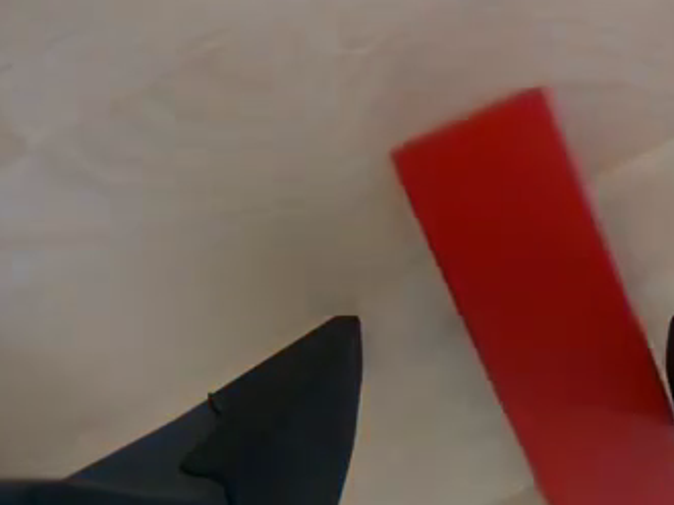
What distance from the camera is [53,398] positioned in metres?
0.139

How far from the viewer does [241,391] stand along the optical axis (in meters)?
0.079

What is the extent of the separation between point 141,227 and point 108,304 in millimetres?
17

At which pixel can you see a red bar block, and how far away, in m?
(538, 318), 0.106 m

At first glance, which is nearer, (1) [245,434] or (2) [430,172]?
(1) [245,434]

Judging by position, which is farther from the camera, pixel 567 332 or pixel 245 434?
pixel 567 332

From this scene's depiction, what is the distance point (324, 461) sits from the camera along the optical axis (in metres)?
0.088

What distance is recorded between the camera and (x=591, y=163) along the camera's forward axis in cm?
11.5

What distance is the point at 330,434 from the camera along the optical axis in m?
0.090

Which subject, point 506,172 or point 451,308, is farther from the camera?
point 451,308

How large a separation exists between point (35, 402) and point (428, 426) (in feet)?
0.253

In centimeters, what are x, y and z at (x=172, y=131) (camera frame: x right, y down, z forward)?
(-2.8, -2.1, 12.1)

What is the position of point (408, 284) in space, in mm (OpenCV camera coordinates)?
(14, 6, 126)

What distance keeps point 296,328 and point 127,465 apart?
0.066m

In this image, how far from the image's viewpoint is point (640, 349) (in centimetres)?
10.4

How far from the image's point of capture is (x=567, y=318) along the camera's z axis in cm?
10.5

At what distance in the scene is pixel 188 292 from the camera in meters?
0.130

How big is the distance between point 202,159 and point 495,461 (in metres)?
0.084
